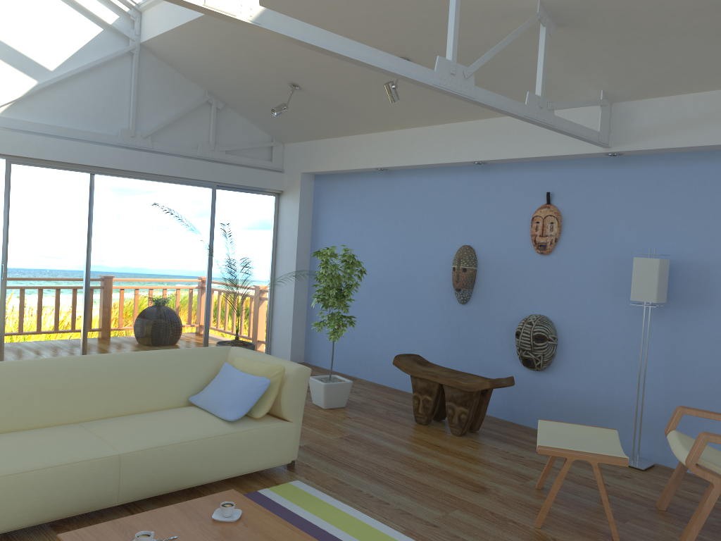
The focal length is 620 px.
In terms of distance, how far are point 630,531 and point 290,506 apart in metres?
1.80

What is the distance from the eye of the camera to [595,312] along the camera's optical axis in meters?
4.78

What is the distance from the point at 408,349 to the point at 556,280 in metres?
1.74

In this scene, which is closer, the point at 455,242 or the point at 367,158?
the point at 455,242

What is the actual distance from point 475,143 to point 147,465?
3.69 m

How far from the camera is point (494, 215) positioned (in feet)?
17.9

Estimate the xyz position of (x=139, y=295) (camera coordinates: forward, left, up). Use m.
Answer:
(6.30, 2.23, -0.25)

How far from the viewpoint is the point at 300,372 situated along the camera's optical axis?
12.6 ft

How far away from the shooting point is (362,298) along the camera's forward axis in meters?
6.65

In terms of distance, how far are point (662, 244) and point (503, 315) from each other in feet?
4.70

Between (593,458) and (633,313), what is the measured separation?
174 centimetres

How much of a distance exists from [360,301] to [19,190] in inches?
133

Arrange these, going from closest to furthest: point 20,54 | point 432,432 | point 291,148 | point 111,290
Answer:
point 432,432 → point 20,54 → point 111,290 → point 291,148

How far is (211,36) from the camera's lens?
5508mm

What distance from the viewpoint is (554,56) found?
423 cm

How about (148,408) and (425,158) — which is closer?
(148,408)

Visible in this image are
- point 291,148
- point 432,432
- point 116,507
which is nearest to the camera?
point 116,507

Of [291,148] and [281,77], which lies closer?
[281,77]

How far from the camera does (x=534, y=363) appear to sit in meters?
5.02

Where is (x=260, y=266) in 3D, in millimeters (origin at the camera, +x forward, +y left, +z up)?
(7352, 1173, 46)

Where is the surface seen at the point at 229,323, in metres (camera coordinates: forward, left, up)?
(7.12, 1.49, -0.61)

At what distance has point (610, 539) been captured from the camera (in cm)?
318

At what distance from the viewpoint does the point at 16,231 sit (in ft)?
18.0
